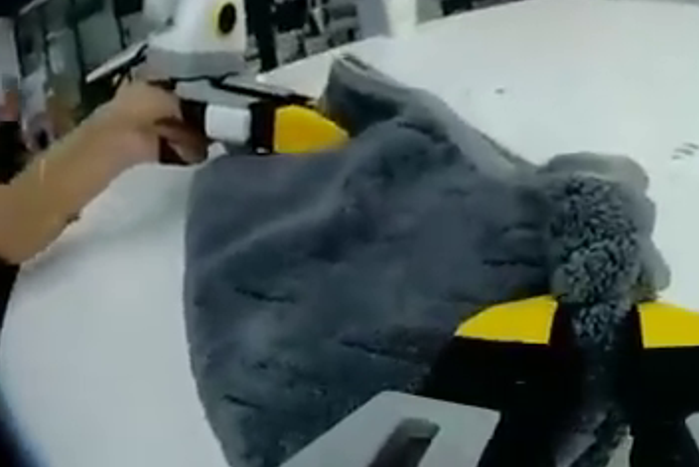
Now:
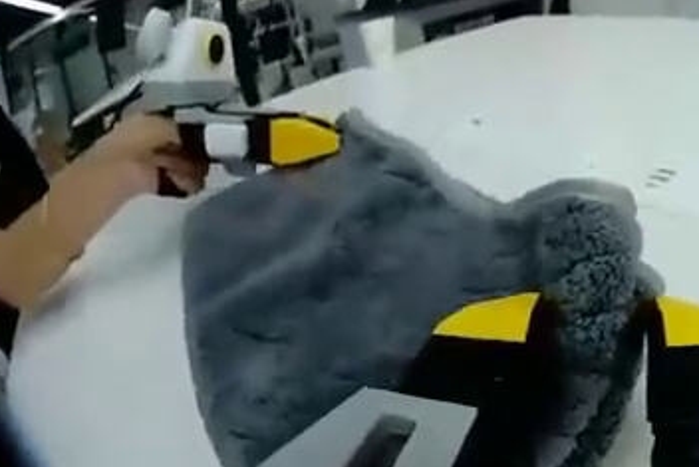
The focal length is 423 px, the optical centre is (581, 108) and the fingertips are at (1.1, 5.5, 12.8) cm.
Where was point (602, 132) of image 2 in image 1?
[625, 106]
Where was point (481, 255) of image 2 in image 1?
[501, 222]
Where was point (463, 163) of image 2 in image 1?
[484, 127]
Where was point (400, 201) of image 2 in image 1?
[414, 155]
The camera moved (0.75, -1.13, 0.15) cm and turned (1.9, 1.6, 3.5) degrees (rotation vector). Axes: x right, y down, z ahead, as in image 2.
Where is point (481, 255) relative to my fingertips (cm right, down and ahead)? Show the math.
Same point in image 1: (501, 222)
Lens distortion: too large to triangulate
Depth by eye ≈ 14.4 cm
Right of the camera ≈ -3.6 cm
Down from the camera ≈ 5.3 cm
From the fingertips = (right, down, depth) - fingertips = (-3.6, 5.3, 14.4) - (1.1, 5.5, 12.8) = (-4.7, -0.2, 1.6) cm
Is that point where the fingertips would close? no
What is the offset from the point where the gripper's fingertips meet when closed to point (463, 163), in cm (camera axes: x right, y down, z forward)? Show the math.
Same point in image 1: (484, 127)
Lens distortion: too large to triangulate
Depth by eye ≈ 32.8 cm
Right of the camera ≈ -9.4 cm
Down from the camera ≈ 4.5 cm
From the fingertips = (right, down, depth) - fingertips = (-9.4, 4.5, 32.8) - (1.1, 5.5, 12.8) = (-10.5, -1.0, 20.0) cm
Is that point where the fingertips would close? no
